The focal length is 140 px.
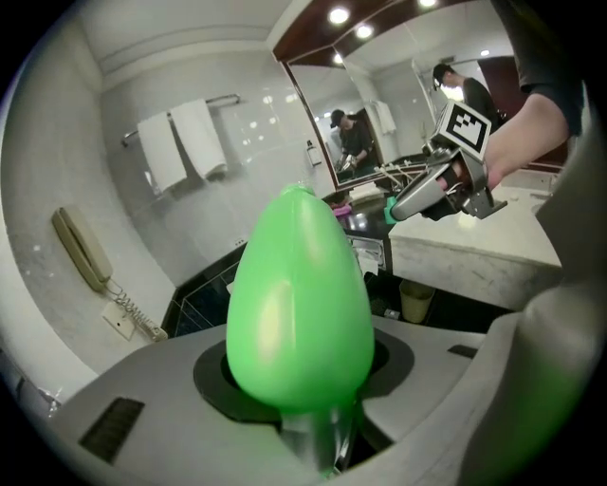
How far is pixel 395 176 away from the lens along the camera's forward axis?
31.14 inches

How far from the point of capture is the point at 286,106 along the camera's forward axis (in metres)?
0.71

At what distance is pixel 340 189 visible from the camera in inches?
39.35

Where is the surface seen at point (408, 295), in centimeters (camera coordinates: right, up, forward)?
(66.6, -34.7, 73.4)

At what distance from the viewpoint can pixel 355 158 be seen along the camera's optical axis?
943mm

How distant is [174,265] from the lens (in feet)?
1.82

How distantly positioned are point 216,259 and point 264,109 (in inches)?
35.02

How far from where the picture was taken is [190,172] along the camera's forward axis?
532mm

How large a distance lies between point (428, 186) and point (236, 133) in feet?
2.76

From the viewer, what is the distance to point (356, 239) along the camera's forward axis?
63.7cm

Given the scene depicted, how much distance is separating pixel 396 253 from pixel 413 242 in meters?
0.09

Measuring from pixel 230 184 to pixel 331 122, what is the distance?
0.84m

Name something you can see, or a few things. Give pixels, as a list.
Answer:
- green bottle (298, 294)

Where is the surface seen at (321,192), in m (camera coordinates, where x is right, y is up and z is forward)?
(0.137, 0.328, 0.948)

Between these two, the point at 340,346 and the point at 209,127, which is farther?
the point at 209,127

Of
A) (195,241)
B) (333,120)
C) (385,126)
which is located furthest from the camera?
(385,126)

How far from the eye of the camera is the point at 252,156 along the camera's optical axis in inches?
26.70

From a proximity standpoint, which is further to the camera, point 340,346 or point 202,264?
point 202,264
